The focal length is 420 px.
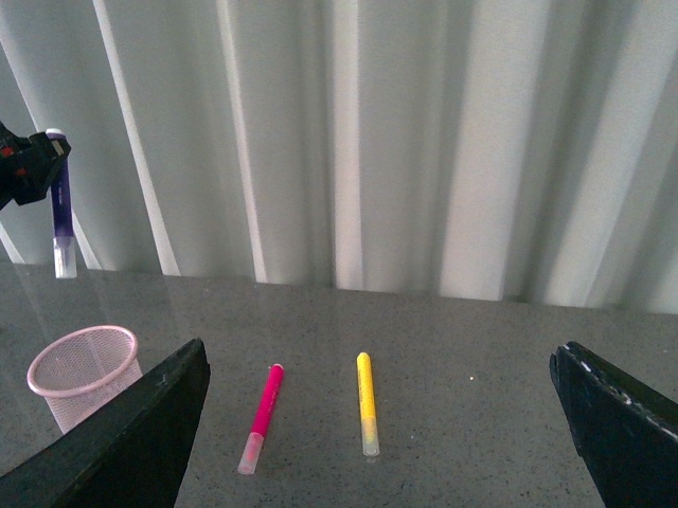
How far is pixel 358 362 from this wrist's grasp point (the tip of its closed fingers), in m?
0.409

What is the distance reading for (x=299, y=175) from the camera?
2.016 feet

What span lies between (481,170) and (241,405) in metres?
0.410

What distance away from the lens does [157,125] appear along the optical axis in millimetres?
574

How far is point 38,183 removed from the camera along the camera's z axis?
33.5 cm

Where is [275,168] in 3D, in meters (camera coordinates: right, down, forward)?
(-0.089, -0.128, 0.595)

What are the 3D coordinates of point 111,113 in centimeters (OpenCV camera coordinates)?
(-33.5, -21.4, 61.5)

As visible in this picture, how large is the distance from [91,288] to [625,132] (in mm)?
784

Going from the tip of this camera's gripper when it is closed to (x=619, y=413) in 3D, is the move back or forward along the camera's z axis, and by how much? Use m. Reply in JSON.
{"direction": "back", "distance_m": 0.023}

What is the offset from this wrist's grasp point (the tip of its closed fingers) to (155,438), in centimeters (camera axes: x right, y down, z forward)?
(-4.2, 1.1, -2.3)

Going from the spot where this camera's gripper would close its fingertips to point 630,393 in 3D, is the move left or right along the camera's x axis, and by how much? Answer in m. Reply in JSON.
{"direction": "right", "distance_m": 0.046}

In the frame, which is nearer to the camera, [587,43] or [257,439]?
[257,439]

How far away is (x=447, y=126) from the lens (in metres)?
0.553

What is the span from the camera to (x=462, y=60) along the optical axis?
506 mm

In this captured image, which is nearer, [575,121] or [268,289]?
[575,121]

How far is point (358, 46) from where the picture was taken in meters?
0.476

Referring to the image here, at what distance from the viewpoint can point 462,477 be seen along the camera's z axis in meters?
0.381

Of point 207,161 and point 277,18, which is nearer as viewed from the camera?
point 277,18

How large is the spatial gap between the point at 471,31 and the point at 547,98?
12.5 centimetres

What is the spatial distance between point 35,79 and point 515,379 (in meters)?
0.727

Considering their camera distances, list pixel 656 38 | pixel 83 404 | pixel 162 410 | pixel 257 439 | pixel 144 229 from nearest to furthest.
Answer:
pixel 162 410 → pixel 83 404 → pixel 257 439 → pixel 656 38 → pixel 144 229

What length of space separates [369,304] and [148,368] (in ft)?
1.010

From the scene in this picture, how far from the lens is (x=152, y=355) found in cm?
53.8

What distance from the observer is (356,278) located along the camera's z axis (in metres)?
0.662

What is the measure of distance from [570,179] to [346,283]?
0.349m

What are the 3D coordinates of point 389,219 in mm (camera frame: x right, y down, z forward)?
(72, -57, 612)

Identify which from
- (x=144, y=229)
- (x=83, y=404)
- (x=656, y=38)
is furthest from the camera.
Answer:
(x=144, y=229)
